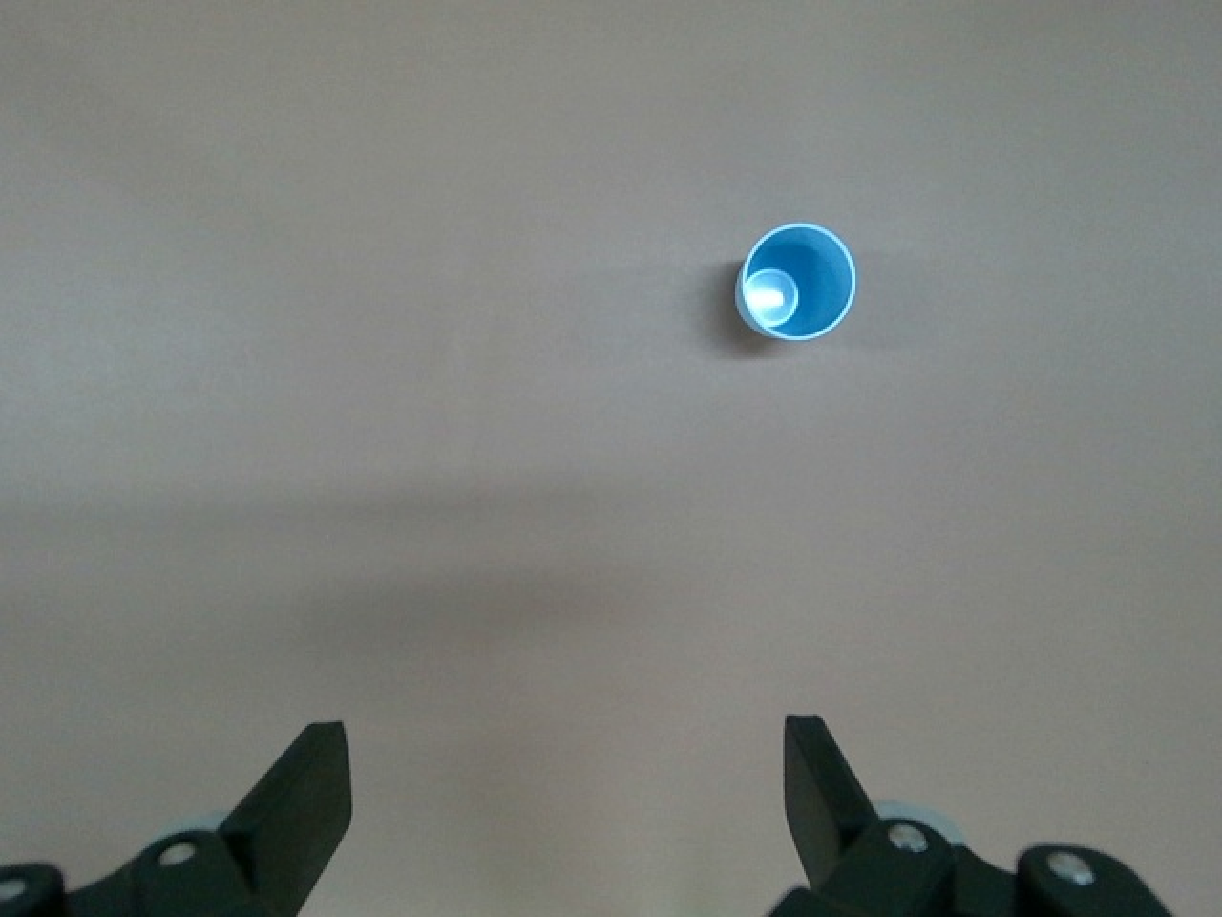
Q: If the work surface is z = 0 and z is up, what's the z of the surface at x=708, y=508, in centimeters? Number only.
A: 0.0
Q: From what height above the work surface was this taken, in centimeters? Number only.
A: 62.4
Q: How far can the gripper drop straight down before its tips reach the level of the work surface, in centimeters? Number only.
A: 46.9
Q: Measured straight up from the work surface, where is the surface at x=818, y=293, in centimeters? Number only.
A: 3.0
